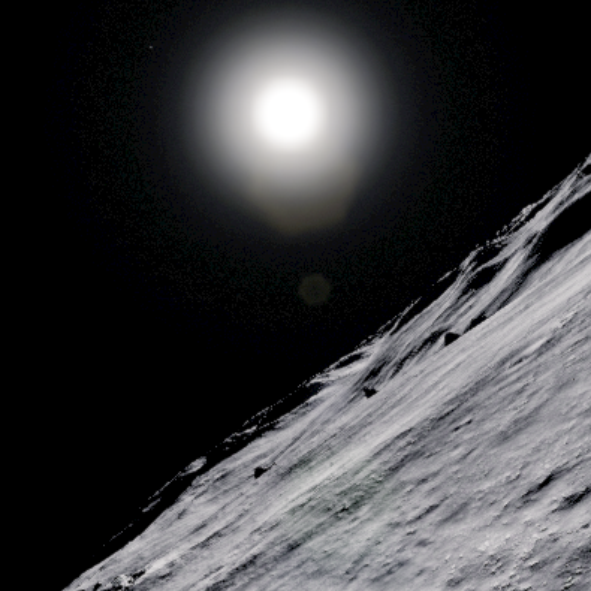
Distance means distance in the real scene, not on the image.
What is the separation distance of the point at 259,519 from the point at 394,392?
14.3 m

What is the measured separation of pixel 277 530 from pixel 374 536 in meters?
11.6

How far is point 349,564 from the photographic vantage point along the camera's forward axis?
1038 cm

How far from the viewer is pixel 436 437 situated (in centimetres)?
1500

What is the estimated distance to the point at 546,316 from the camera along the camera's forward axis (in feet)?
63.5

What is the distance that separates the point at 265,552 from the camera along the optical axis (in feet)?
60.2

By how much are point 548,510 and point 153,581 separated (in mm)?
37753

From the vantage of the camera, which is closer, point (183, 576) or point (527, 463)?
point (527, 463)

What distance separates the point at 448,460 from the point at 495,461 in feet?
8.79

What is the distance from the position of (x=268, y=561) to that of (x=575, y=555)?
13747mm

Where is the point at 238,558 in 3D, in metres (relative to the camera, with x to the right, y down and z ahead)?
(-2.61, 12.30, 21.36)

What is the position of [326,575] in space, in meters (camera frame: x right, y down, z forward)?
(0.76, 6.70, 10.81)

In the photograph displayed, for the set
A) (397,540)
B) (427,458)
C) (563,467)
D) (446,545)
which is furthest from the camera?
(427,458)

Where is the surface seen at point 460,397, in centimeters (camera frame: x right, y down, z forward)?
(643, 403, 1800)

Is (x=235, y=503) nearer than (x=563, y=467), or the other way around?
(x=563, y=467)

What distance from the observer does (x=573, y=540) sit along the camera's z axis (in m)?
5.39

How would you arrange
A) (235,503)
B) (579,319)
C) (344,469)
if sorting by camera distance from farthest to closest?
1. (235,503)
2. (344,469)
3. (579,319)

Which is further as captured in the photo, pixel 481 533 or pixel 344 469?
pixel 344 469

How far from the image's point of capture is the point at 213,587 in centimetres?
1947

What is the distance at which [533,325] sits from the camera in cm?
1983

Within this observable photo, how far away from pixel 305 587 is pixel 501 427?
6168 mm

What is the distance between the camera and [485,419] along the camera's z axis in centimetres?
1274

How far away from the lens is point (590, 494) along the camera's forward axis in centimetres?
601
